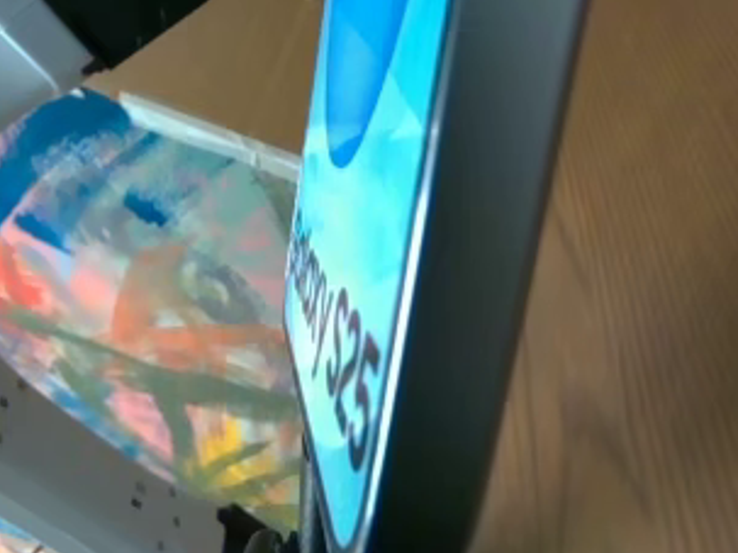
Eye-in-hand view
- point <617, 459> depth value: 0.397 metres
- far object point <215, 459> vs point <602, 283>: Point <215, 459>
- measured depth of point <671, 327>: 0.394 metres
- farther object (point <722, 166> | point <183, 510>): Point <183, 510>
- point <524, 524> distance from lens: 0.451 metres
